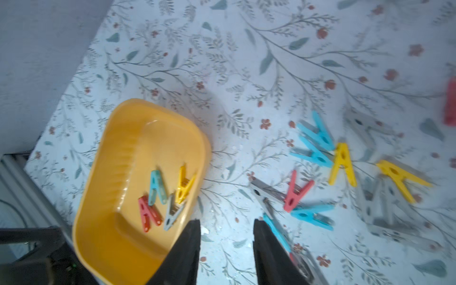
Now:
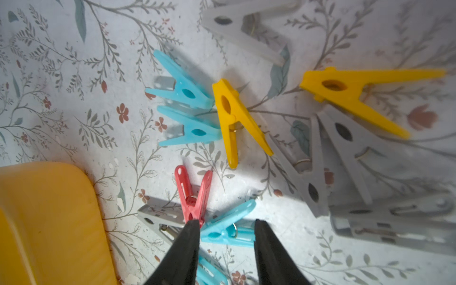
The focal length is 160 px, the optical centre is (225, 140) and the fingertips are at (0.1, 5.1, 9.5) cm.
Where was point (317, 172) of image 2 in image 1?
[374, 203]
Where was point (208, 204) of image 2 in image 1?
[301, 198]
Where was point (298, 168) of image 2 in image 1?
[366, 198]
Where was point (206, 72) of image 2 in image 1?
[331, 133]
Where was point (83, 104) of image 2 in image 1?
[235, 103]
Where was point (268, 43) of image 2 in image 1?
[371, 140]
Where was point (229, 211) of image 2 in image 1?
[312, 206]
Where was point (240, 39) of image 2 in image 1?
[361, 132]
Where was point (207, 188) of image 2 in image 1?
[308, 189]
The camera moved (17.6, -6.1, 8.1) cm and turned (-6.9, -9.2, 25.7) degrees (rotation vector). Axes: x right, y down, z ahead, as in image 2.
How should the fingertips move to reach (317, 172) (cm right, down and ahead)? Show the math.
Match in image 1: (374, 203)
Lens distortion: small
With the camera's turn undone = (374, 203) rotated by (6.9, 9.2, -25.7) degrees = (439, 104)
Shift in x = 439 - 317 = 122 px
Pixels from centre = 439 - 225 = 214 px
Depth = (focal length * move right - pixels from centre * move ahead) / shift = (160 * 17.6 - 214 * 8.1) / 122 = (2816 - 1733.4) / 122 = 1082.6 / 122 = 8.9 cm
Right of the camera = (x - centre x) * depth / focal length = (317 - 225) * 8.9 / 160 = 5.1 cm
Down from the camera = (y - centre y) * depth / focal length = (172 - 140) * 8.9 / 160 = 1.8 cm
From the fingertips = (right, down, depth) - fingertips = (5.1, 1.8, 8.9) - (0.1, 5.1, 9.5) = (5.0, -3.3, -0.6) cm
Between the fingers? no
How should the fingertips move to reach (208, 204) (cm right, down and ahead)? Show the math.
Match in image 1: (301, 198)
Lens distortion: small
With the camera's turn undone = (301, 198) rotated by (6.9, 9.2, -25.7) degrees = (348, 135)
Shift in x = 348 - 208 = 140 px
Pixels from centre = 348 - 225 = 123 px
Depth = (focal length * move right - pixels from centre * move ahead) / shift = (160 * 17.6 - 123 * 8.1) / 140 = (2816 - 996.3) / 140 = 1819.7 / 140 = 13.0 cm
Right of the camera ~ -1.4 cm
Down from the camera ~ 4.9 cm
From the fingertips = (right, down, depth) - fingertips = (-1.4, 4.9, 13.0) - (0.1, 5.1, 9.5) = (-1.5, -0.2, 3.5) cm
Between the fingers? no
